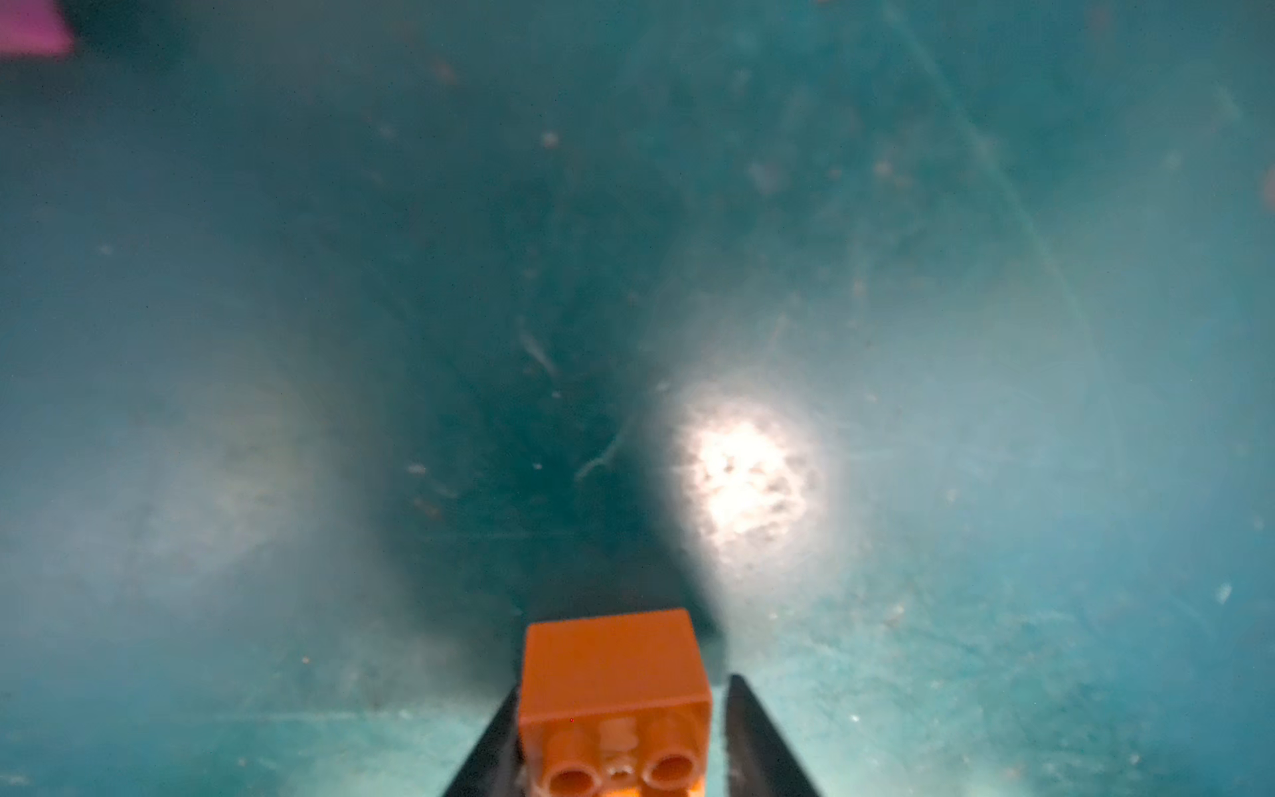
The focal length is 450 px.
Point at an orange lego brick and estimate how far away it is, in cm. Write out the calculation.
Pixel: (617, 699)
Edges: (519, 703), (711, 703)
Size in the image = 711 − 519 = 192 px
Physical size ≈ 3.1 cm
Distance from the camera = focal length × physical size / size in the image = 450 × 3.1 / 192 = 7.3 cm
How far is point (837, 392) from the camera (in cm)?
6.9
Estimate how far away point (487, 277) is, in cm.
5.7
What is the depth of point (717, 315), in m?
0.062
